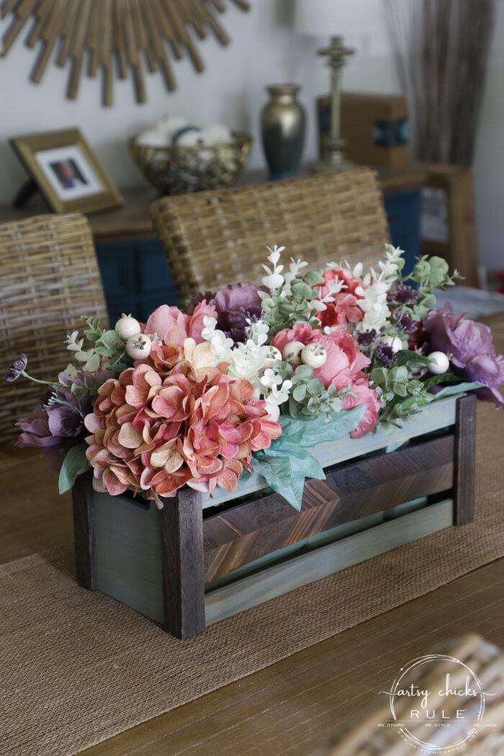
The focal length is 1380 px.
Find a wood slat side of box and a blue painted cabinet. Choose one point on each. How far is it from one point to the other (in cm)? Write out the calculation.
Wood slat side of box: at (352, 448), depth ≈ 181.4 cm
Blue painted cabinet: at (155, 283), depth ≈ 307.5 cm
Offset in the image plane ≈ 46.3 cm
Depth offset = 307.5 − 181.4 = 126.1 cm
Total distance = √(offset in the image plane² + depth offset²) = √(46.3² + 126.1²) = 134.3 cm
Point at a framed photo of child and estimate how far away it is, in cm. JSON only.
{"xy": [66, 171], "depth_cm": 308.9}
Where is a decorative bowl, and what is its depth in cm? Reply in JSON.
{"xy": [192, 165], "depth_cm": 305.5}
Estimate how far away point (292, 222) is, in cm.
236.4
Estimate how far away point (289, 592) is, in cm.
180.8
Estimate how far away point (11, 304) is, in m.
2.166
